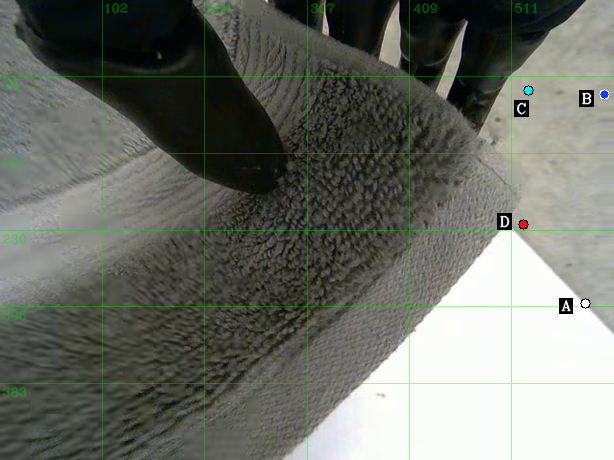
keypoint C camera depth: 43.0 cm
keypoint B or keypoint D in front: Keypoint B
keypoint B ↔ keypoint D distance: 16.0 cm
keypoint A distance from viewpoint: 44.2 cm
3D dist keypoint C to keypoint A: 26.0 cm
